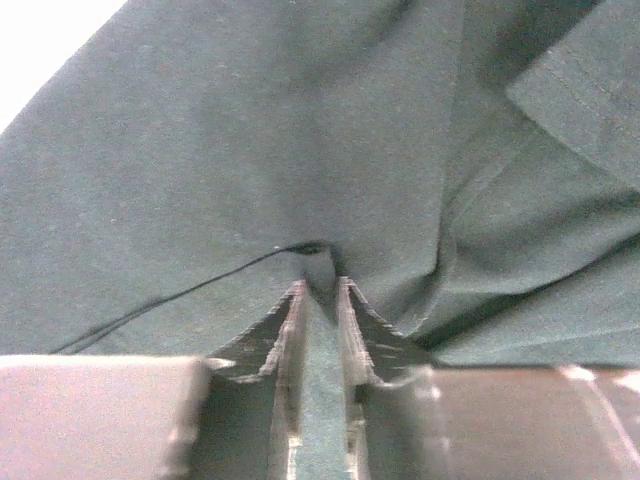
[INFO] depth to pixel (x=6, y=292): 6.9 inches.
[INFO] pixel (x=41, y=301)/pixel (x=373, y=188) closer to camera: Pixel (x=373, y=188).
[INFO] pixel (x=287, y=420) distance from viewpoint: 3.6 inches.
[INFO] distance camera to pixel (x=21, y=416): 1.2 inches.
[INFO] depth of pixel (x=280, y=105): 4.6 inches.
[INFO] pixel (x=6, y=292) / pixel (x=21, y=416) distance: 7.4 inches.
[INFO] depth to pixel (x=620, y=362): 7.9 inches.
